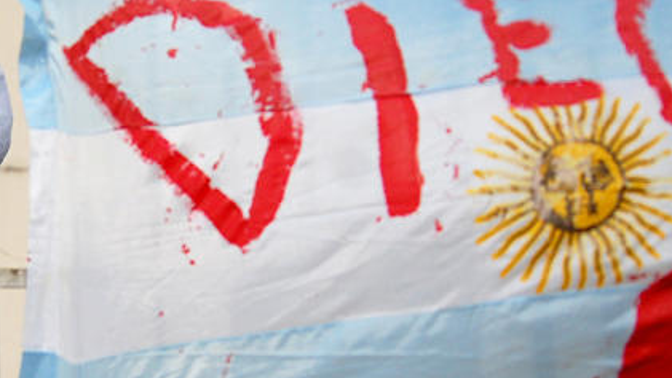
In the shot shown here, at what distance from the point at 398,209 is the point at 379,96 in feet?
0.92

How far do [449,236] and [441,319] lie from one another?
0.65 ft

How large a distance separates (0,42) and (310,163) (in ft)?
7.94

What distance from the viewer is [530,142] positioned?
273 centimetres

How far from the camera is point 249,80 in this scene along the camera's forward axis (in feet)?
8.43

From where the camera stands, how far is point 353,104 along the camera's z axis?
2636 mm

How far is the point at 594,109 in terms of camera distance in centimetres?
280

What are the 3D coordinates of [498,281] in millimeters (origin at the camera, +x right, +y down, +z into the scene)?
(380, 222, 2639)

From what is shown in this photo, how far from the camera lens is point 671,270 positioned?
2769mm

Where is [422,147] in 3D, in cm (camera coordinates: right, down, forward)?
(20, -10, 265)

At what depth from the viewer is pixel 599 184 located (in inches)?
108

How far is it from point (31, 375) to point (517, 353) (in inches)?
45.1

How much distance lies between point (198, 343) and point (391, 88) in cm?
78

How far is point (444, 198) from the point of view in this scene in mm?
2630

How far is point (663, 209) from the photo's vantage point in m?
2.79

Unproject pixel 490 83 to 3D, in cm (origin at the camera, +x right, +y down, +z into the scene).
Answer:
(37, -25, 274)

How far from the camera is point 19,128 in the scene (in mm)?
4537

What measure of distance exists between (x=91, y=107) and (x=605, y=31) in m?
1.32
